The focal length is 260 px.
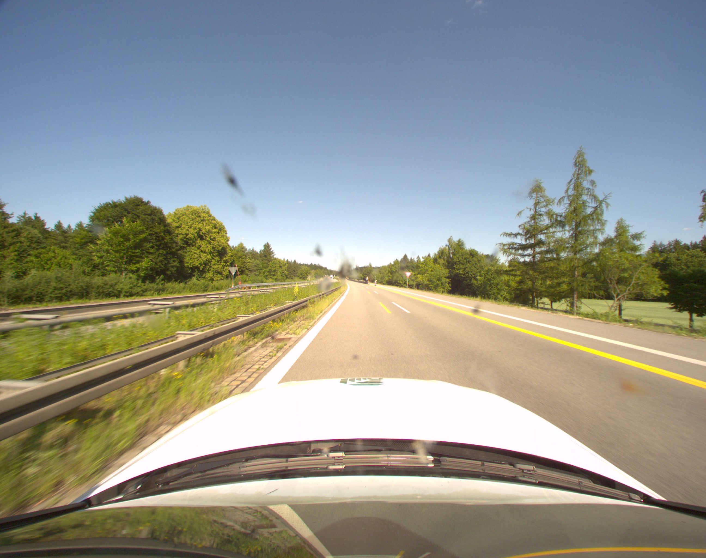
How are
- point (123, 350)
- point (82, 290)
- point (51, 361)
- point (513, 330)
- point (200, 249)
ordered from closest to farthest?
point (51, 361) → point (123, 350) → point (513, 330) → point (82, 290) → point (200, 249)

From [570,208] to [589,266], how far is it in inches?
137

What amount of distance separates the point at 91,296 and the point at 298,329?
59.6 ft

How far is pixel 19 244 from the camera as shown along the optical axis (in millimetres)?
41323

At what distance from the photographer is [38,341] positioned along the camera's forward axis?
9.45ft

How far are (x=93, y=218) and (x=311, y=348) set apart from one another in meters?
66.0

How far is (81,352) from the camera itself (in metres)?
2.83

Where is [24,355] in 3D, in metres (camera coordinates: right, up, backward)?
(-3.22, -0.74, -2.55)

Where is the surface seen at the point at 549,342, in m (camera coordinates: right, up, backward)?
(4.38, -1.47, -6.04)

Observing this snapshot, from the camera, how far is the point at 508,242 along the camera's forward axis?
19.9 metres

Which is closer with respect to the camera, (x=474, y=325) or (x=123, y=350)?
(x=123, y=350)

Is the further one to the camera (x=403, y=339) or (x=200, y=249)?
(x=200, y=249)

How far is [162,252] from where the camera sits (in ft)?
177

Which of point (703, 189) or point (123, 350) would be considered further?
point (703, 189)

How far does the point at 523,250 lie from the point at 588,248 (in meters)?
5.24

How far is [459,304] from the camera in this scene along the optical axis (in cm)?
1539

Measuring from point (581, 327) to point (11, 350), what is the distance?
1150 cm

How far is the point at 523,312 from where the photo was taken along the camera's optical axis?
11424 millimetres

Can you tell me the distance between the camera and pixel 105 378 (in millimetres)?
2496

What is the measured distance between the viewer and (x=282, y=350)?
5.84 meters

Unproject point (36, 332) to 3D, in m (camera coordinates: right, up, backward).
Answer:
(-3.38, -0.57, -2.78)

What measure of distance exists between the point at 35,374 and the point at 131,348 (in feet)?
3.50

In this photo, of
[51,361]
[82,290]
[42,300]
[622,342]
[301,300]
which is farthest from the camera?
[82,290]
